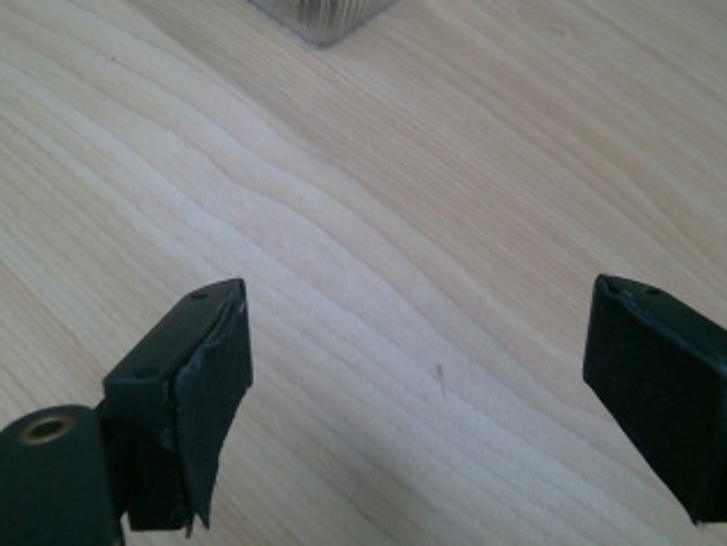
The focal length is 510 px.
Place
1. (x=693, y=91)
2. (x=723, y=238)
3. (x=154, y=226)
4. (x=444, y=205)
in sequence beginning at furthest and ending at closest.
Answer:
(x=693, y=91)
(x=723, y=238)
(x=444, y=205)
(x=154, y=226)

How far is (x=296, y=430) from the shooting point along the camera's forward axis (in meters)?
0.145

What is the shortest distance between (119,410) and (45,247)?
11.3 cm

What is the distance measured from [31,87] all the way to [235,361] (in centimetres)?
15.5

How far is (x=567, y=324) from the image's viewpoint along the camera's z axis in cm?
17.9

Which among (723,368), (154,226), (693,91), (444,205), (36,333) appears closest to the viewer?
(723,368)

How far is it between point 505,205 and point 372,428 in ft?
0.336

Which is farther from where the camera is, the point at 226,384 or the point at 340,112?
the point at 340,112

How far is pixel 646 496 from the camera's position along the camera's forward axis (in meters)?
0.156

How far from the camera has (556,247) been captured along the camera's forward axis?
19.4cm

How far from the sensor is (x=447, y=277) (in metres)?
0.177

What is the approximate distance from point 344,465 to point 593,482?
0.079 metres

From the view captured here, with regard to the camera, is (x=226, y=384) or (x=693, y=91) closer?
(x=226, y=384)

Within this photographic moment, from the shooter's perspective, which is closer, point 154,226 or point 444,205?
point 154,226

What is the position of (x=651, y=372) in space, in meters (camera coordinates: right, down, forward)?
(0.045, 0.016, 0.078)

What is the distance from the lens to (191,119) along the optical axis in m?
0.186

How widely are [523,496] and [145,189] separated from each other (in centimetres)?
15.4

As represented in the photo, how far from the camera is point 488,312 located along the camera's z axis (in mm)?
174

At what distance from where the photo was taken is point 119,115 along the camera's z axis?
181 mm

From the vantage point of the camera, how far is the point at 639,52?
0.267m

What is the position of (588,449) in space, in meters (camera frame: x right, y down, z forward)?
(0.072, 0.057, 0.159)

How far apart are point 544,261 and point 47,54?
0.653 ft

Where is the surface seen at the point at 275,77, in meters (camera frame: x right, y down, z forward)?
(-0.035, -0.078, 0.203)
